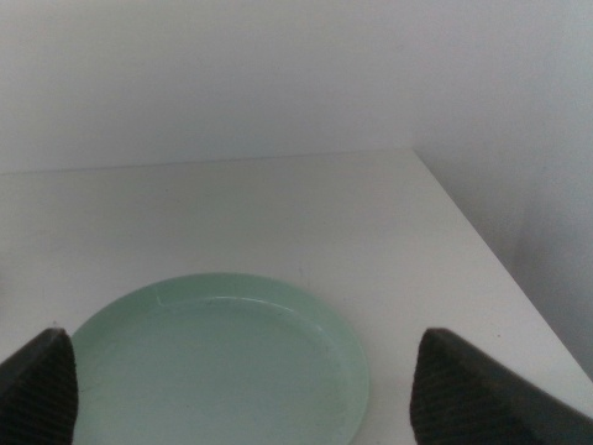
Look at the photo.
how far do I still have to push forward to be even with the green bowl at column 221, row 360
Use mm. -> 211 mm
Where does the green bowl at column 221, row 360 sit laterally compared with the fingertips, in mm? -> 3 mm left
